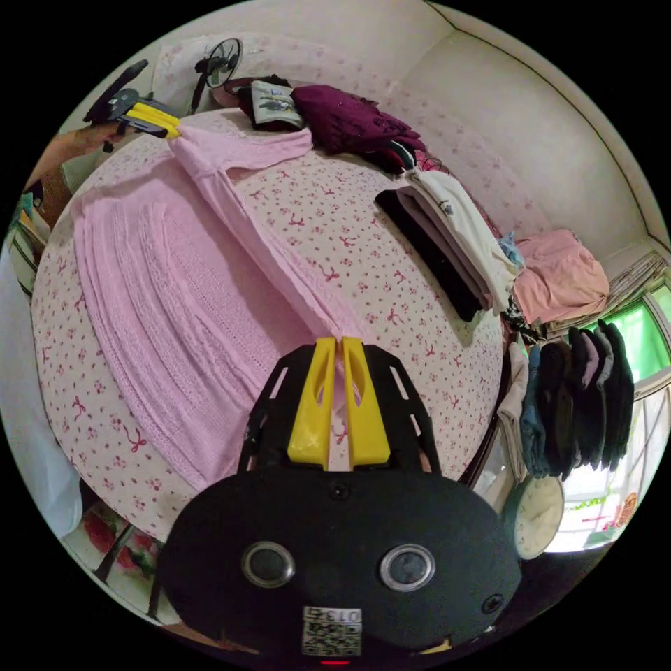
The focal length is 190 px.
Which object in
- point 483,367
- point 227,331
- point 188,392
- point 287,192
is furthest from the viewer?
point 483,367

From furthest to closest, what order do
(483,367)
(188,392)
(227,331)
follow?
(483,367) > (227,331) > (188,392)

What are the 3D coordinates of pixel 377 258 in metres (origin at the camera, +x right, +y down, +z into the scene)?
(0.080, -0.163, 0.360)

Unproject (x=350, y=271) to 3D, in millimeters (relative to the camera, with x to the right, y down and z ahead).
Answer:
(23, -118, 320)

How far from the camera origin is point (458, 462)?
0.982 feet

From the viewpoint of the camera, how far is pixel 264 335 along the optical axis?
22.9 cm

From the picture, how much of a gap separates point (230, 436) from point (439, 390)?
1.111 ft

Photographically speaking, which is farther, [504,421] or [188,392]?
[504,421]

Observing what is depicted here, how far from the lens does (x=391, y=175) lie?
549 millimetres

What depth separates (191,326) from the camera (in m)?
0.183

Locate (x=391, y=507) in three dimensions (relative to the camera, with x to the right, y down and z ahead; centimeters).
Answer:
(1.4, 4.4, 4.0)

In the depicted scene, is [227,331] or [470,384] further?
[470,384]

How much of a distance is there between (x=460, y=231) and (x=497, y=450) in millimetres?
542

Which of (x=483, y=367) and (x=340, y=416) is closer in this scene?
(x=340, y=416)

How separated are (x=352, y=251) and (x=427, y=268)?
207 millimetres

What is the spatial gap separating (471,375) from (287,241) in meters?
0.464

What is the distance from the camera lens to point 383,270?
35.5cm

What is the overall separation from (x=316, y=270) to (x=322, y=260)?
28 millimetres

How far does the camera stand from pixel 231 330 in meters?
0.214

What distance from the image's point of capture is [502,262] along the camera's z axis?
1.357ft

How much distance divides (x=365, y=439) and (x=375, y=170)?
30.40 inches

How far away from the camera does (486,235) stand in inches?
14.96

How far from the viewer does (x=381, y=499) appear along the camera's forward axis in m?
0.042
